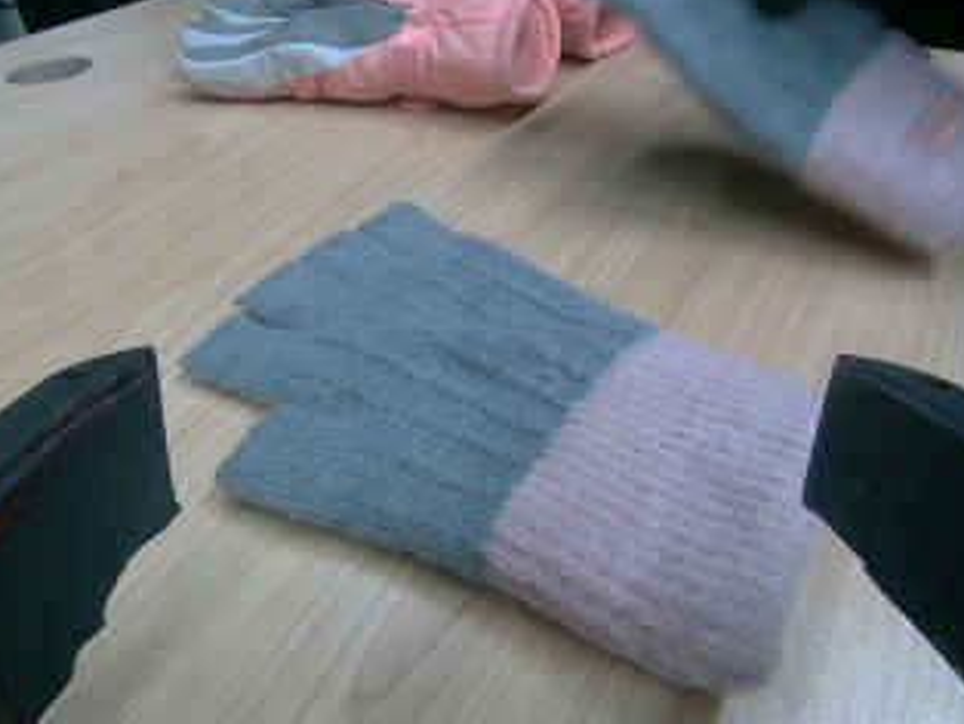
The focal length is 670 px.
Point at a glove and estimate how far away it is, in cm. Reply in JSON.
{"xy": [503, 432], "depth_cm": 15.2}
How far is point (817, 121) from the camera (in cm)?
20.7
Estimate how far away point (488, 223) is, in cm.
24.4
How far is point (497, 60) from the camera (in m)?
0.285
